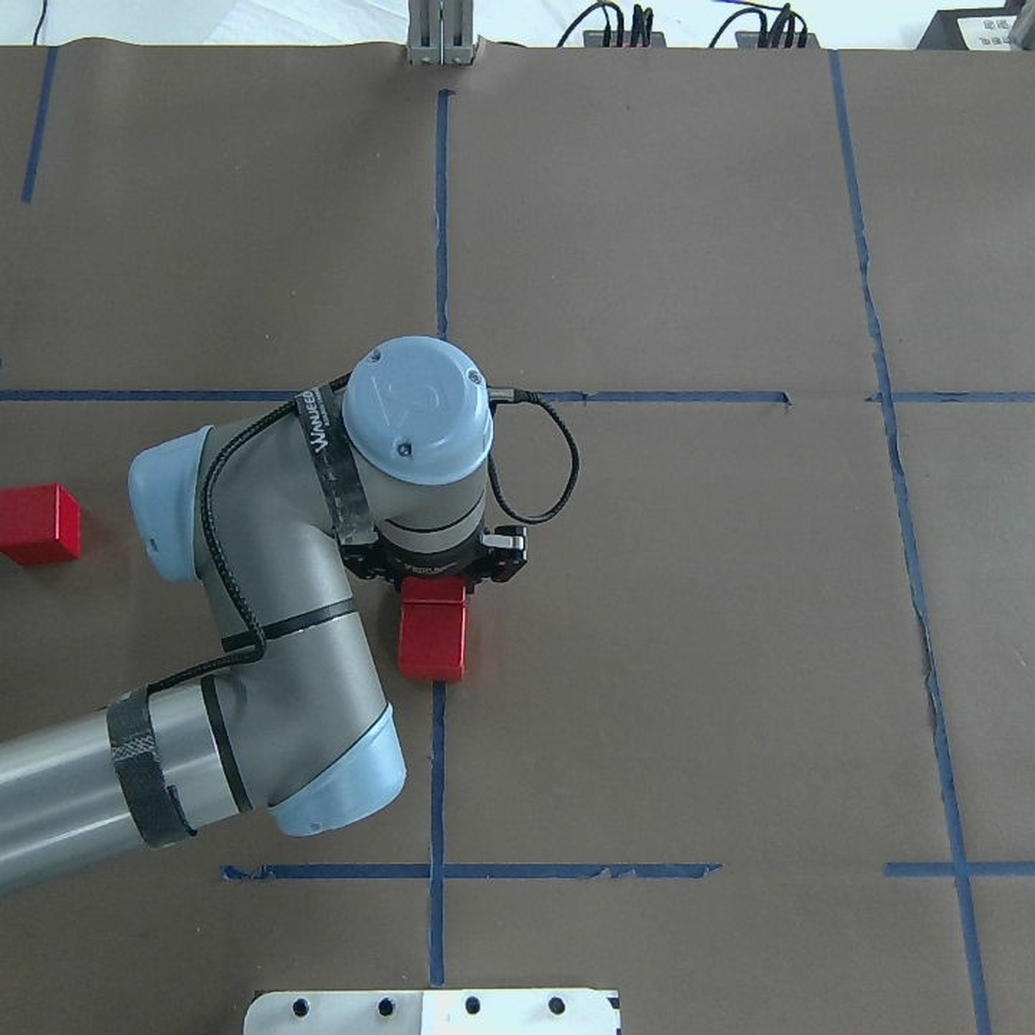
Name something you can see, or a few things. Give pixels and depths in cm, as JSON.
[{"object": "aluminium profile post", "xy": [440, 32], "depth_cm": 99.3}]
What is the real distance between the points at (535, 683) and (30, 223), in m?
0.647
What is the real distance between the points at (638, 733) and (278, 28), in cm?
92.5
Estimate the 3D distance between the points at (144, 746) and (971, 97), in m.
1.010
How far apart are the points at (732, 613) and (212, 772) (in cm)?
47.8
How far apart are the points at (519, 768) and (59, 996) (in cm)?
37.1
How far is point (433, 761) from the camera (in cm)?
78.5
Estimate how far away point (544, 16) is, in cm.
119.5
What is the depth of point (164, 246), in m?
0.950
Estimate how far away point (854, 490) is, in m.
0.867
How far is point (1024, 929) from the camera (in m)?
0.745
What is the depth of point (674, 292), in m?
0.939
